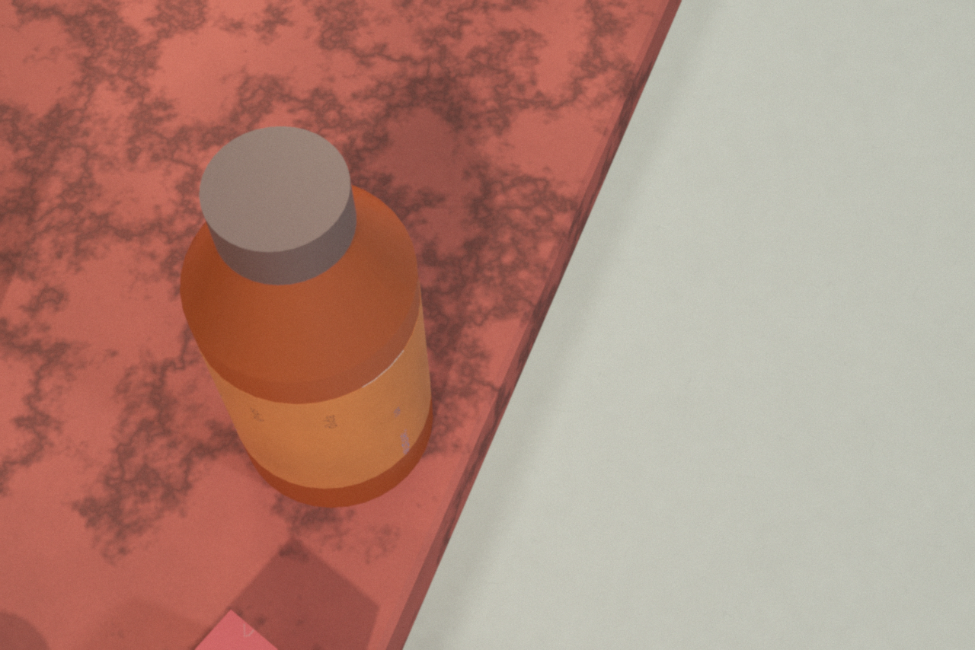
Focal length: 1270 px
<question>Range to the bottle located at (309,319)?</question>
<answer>Looks like 0.264 metres.</answer>
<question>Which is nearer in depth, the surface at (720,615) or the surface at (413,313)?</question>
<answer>That would be the surface at (413,313).</answer>
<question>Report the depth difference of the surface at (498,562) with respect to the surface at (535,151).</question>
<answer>0.789 metres, approximately.</answer>
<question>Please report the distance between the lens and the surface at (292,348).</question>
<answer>That's 0.267 metres.</answer>
